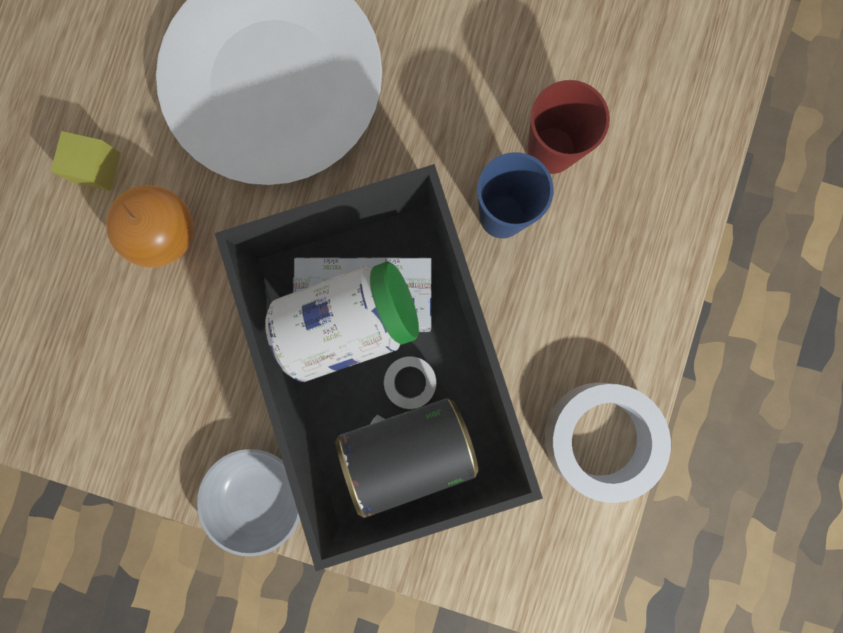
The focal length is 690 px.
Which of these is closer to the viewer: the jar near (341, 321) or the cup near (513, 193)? The jar
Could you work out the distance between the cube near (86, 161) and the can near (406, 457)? 17.0 inches
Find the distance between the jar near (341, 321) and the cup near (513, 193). 10.0 inches
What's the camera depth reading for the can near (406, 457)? 22.7 inches
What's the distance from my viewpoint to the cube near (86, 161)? 27.0 inches
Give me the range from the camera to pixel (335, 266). 25.1 inches
